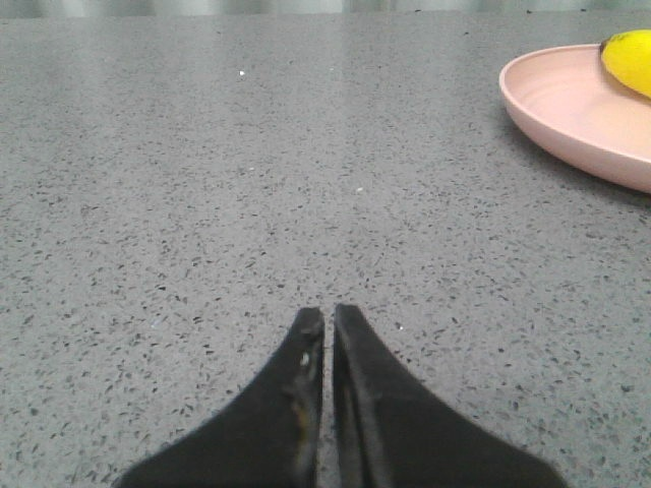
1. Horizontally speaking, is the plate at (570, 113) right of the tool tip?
Yes
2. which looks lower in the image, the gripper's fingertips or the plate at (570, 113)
The gripper's fingertips
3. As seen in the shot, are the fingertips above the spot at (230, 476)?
Yes
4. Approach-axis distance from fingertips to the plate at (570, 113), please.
0.235m
